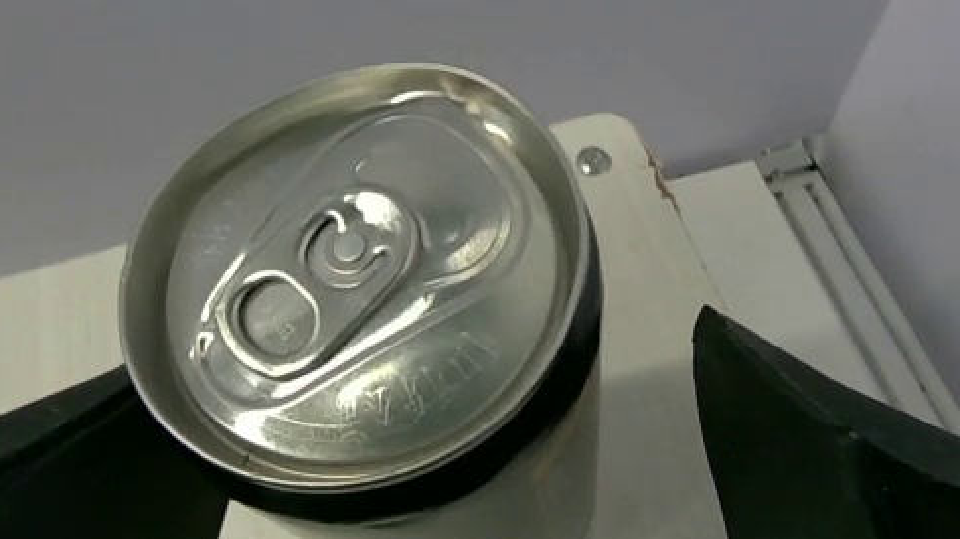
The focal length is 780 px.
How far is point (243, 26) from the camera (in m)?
0.45
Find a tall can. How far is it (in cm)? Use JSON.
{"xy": [364, 297], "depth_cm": 8.7}
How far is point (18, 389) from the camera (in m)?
0.24
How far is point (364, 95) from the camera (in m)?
0.10
